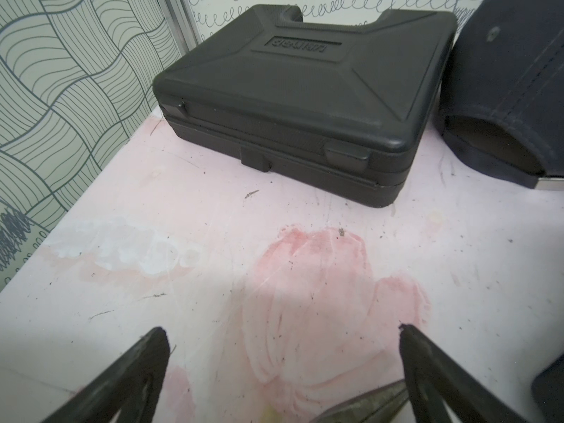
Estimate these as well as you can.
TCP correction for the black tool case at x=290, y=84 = right 0.6 cm / up 8.3 cm
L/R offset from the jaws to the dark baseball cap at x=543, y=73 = right 15.0 cm
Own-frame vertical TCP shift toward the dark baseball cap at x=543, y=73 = up
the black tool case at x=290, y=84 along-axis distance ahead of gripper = 13.5 cm
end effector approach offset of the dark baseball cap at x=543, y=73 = 9.2 cm
